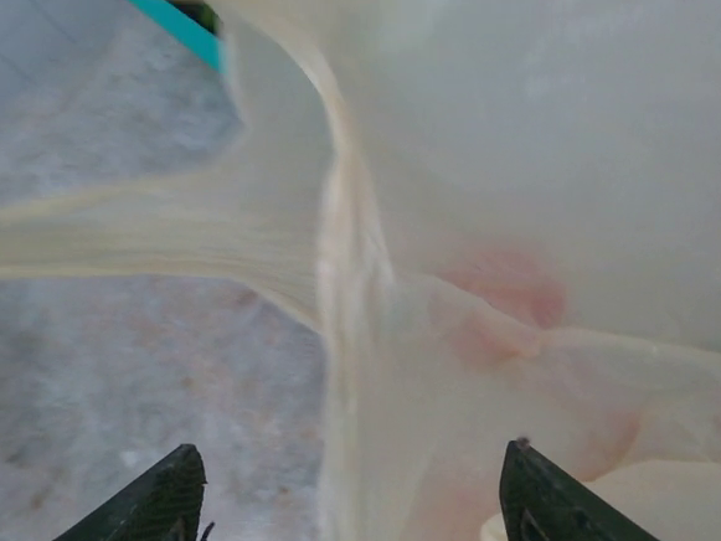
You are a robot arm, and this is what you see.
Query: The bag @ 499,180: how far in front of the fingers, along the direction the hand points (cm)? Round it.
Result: 20 cm.
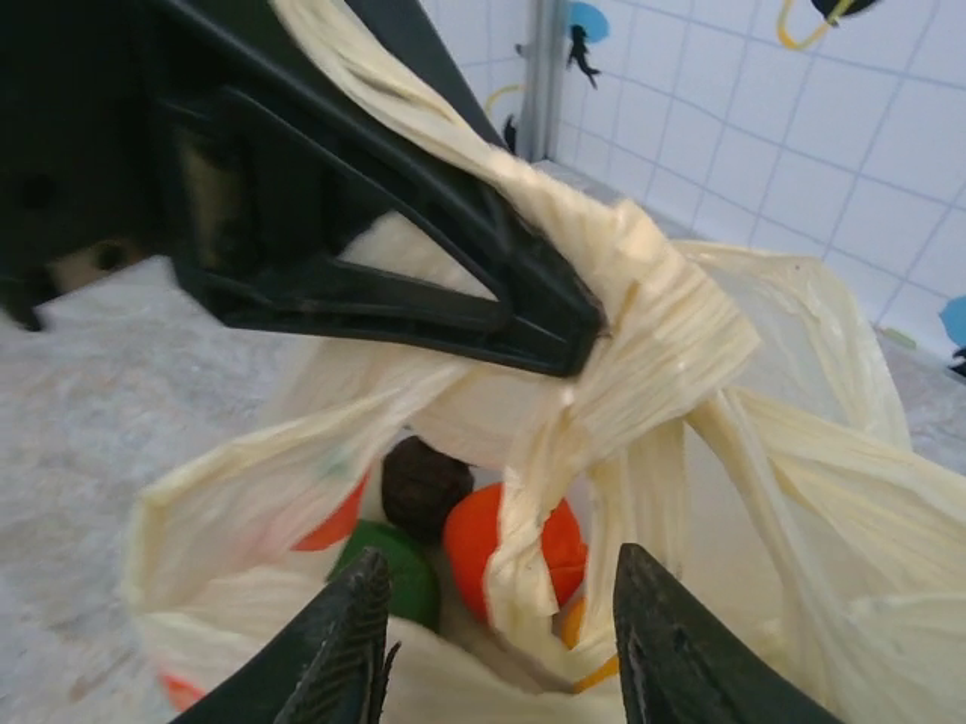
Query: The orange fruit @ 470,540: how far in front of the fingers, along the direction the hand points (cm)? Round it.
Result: 15 cm.
